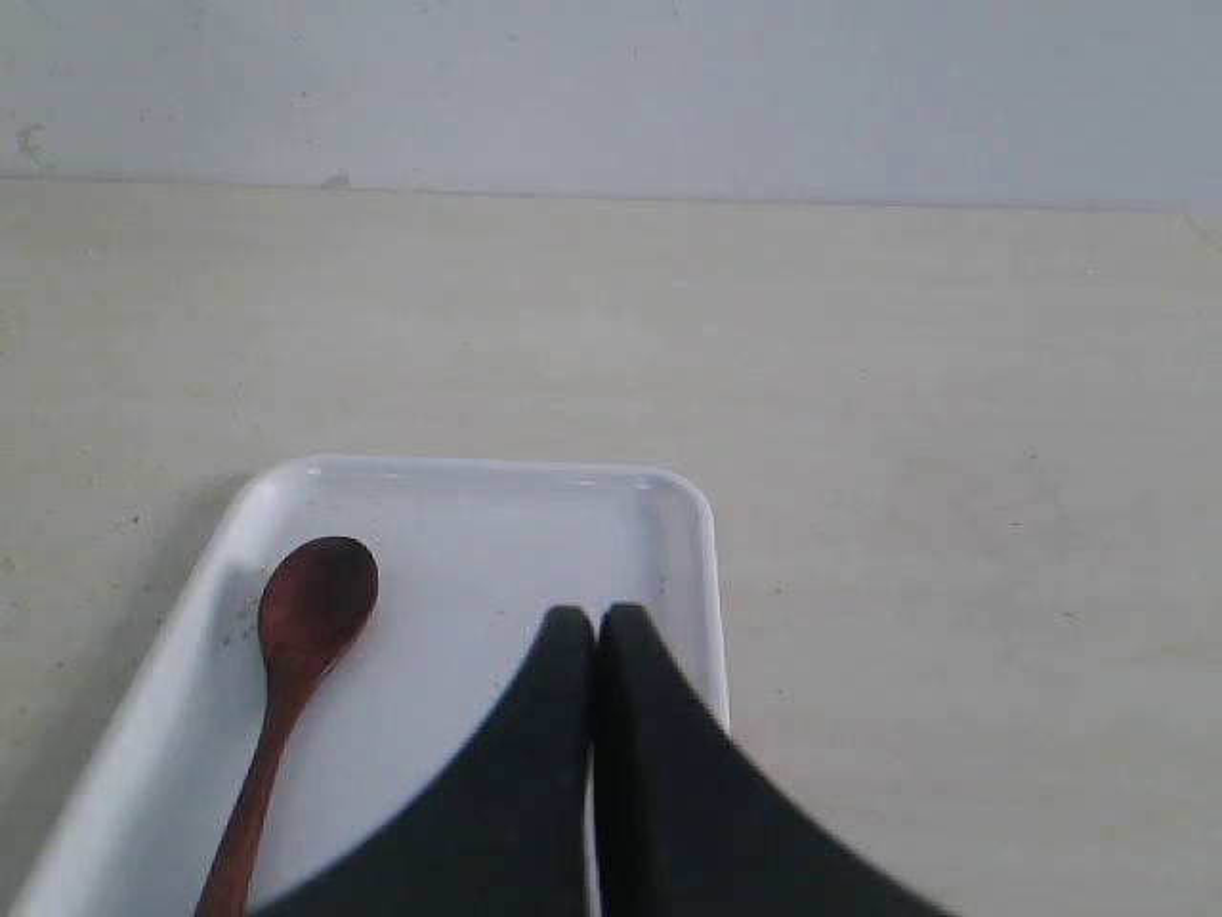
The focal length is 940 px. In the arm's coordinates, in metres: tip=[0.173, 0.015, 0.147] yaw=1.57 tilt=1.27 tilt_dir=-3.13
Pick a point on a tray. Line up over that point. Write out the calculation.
Tray: at (478, 533)
Where the gripper would land: below the image
Error right in the image ~ -0.055 m
Error up in the image ~ 0.200 m
Image right, in the arm's axes = (cos(yaw), sin(yaw)) = (cos(1.57), sin(1.57)) = (0.001, 1.000)
Image up, in the arm's axes = (-sin(yaw), cos(yaw)) = (-1.000, 0.001)
Move = error right * image right + error up * image up = -0.055 * (0.001, 1.000) + 0.200 * (-1.000, 0.001) = (-0.200, -0.055) m
New position = tip + move = (0.173, 0.015) + (-0.200, -0.055) = (-0.027, -0.040) m
Distance to move = sqrt((-0.200)**2 + (-0.055)**2) = 0.207 m
Lined up before the move (within 0.02 m)? 0.207 >= 0.02, so no
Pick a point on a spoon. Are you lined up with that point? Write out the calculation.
Spoon: at (291, 669)
Where the gripper would land: below the image
Error right in the image ~ -0.107 m
Error up in the image ~ 0.123 m
Image right, in the arm's axes = (cos(yaw), sin(yaw)) = (cos(1.57), sin(1.57)) = (0.001, 1.000)
Image up, in the arm's axes = (-sin(yaw), cos(yaw)) = (-1.000, 0.001)
Move = error right * image right + error up * image up = -0.107 * (0.001, 1.000) + 0.123 * (-1.000, 0.001) = (-0.123, -0.107) m
New position = tip + move = (0.173, 0.015) + (-0.123, -0.107) = (0.050, -0.092) m
Distance to move = sqrt((-0.123)**2 + (-0.107)**2) = 0.163 m
Lined up (within 0.02 m)? 0.163 >= 0.02, so no
